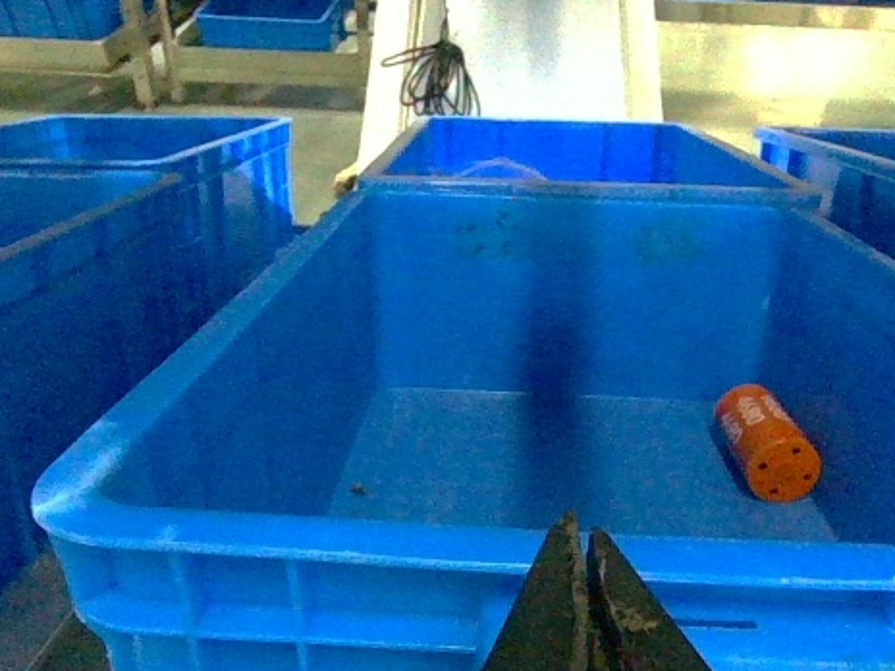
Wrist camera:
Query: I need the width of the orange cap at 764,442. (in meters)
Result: about 0.045 m
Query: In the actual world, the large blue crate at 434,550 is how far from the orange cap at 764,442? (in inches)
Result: about 14.0 in
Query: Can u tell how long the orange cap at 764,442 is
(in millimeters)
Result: about 86 mm
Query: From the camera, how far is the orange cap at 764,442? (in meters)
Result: about 0.471 m
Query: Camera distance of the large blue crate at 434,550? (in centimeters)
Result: about 16.6 cm
